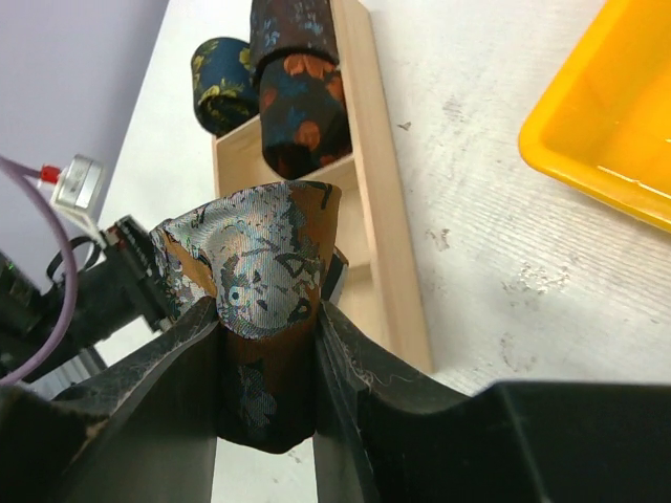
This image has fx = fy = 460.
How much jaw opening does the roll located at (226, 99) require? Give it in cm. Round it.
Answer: around 5 centimeters
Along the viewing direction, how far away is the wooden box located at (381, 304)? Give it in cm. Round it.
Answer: around 30 centimeters
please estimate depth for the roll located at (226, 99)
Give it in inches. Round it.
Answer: around 15 inches
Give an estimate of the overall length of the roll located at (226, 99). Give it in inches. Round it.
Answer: around 3 inches
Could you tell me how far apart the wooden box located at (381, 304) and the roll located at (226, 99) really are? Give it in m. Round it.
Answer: around 0.21 meters
